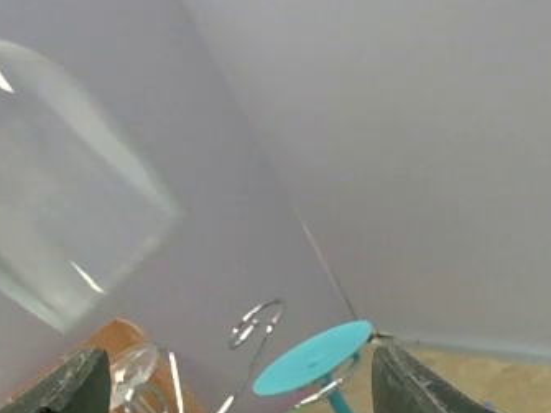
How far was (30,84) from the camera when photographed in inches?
8.73

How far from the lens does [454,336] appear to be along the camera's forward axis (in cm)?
97.5

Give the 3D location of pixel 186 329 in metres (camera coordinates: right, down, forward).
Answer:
(-0.123, 0.171, 0.974)

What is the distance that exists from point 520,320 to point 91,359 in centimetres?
81.7

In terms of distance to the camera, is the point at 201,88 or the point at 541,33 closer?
the point at 541,33

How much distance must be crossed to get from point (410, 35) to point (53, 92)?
23.33 inches

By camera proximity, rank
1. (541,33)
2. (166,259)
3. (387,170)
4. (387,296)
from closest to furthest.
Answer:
1. (541,33)
2. (387,170)
3. (166,259)
4. (387,296)

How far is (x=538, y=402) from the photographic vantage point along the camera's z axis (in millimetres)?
784

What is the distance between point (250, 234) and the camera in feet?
3.419

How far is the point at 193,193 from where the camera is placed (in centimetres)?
99.6

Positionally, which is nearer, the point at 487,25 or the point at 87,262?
the point at 87,262

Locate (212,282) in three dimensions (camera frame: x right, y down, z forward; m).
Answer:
(-0.089, 0.108, 1.004)

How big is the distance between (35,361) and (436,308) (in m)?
0.532

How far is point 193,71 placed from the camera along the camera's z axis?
3.305 ft

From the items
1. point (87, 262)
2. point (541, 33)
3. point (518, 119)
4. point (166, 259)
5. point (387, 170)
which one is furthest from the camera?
point (166, 259)

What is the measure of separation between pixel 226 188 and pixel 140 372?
54.9 centimetres

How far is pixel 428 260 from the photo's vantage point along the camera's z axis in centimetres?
93.5

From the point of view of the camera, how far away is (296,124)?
97.4cm

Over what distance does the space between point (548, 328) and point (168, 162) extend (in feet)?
1.729

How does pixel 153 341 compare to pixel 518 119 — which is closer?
pixel 518 119

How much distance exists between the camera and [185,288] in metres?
0.980

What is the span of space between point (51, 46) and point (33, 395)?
85.8cm

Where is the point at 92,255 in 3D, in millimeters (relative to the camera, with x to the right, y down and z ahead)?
(-56, 15, 217)
